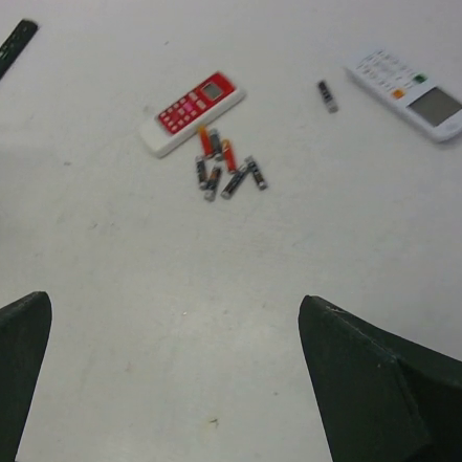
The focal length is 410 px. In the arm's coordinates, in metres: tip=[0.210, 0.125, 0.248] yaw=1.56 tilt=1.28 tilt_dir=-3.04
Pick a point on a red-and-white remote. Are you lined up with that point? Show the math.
Red-and-white remote: pixel (217, 94)
Spot straight below the gripper: (274, 372)
Error right in the image ≈ -0.038 m
Error up in the image ≈ 0.318 m
Image right, in the arm's axes = (cos(yaw), sin(yaw)) = (cos(1.56), sin(1.56)) = (0.011, 1.000)
Image up, in the arm's axes = (-sin(yaw), cos(yaw)) = (-1.000, 0.011)
Move = error right × image right + error up × image up = -0.038 × (0.011, 1.000) + 0.318 × (-1.000, 0.011) = (-0.318, -0.035) m
Target = tip + move = (0.210, 0.125) + (-0.318, -0.035) = (-0.108, 0.090) m
Length of the move = √((-0.318)² + (-0.035)²) = 0.320 m
Lined up (within 0.02 m)? 0.320 ≥ 0.02, so no
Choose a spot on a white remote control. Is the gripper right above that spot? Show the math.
White remote control: pixel (400, 86)
Spot straight below the gripper: (274, 372)
Error right in the image ≈ 0.151 m
Error up in the image ≈ 0.271 m
Image right, in the arm's axes = (cos(yaw), sin(yaw)) = (cos(1.56), sin(1.56)) = (0.011, 1.000)
Image up, in the arm's axes = (-sin(yaw), cos(yaw)) = (-1.000, 0.011)
Move = error right × image right + error up × image up = 0.151 × (0.011, 1.000) + 0.271 × (-1.000, 0.011) = (-0.269, 0.154) m
Target = tip + move = (0.210, 0.125) + (-0.269, 0.154) = (-0.059, 0.279) m
Length of the move = √((-0.269)² + 0.154²) = 0.310 m
Lined up (within 0.02 m)? 0.310 ≥ 0.02, so no
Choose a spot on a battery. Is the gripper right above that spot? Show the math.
Battery: pixel (251, 165)
Spot straight below the gripper: (274, 372)
Error right in the image ≈ -0.005 m
Error up in the image ≈ 0.217 m
Image right, in the arm's axes = (cos(yaw), sin(yaw)) = (cos(1.56), sin(1.56)) = (0.011, 1.000)
Image up, in the arm's axes = (-sin(yaw), cos(yaw)) = (-1.000, 0.011)
Move = error right × image right + error up × image up = -0.005 × (0.011, 1.000) + 0.217 × (-1.000, 0.011) = (-0.217, -0.003) m
Target = tip + move = (0.210, 0.125) + (-0.217, -0.003) = (-0.007, 0.122) m
Length of the move = √((-0.217)² + (-0.003)²) = 0.217 m
Lined up (within 0.02 m)? 0.217 ≥ 0.02, so no
